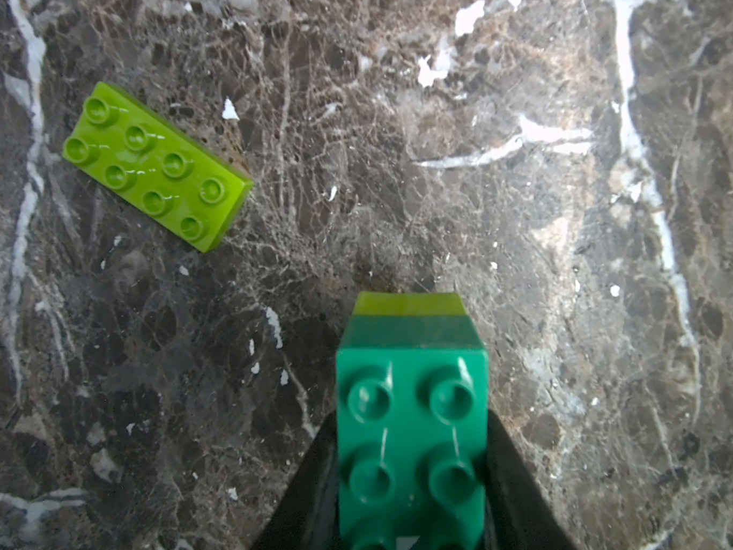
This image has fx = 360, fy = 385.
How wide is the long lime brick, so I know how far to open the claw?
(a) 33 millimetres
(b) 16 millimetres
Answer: a
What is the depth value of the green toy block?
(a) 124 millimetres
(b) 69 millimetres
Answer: b
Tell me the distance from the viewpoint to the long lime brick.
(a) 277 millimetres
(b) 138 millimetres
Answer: b
